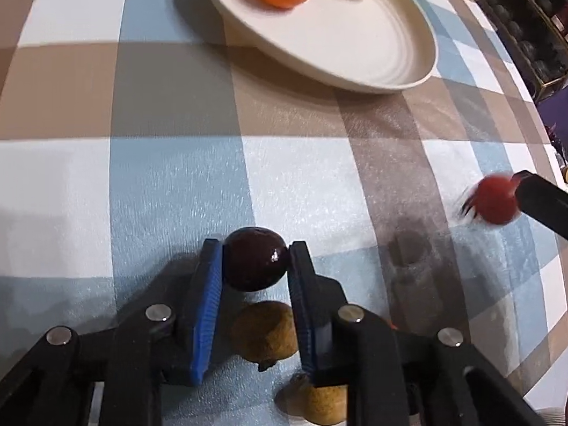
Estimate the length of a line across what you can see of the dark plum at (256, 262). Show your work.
Real size ≈ 2.6 cm
Edge pixels: (256, 226), (256, 291)
Size in the image = 291 - 226 = 65 px
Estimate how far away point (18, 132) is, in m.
0.13
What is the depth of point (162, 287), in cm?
12.8
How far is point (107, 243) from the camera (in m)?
0.13
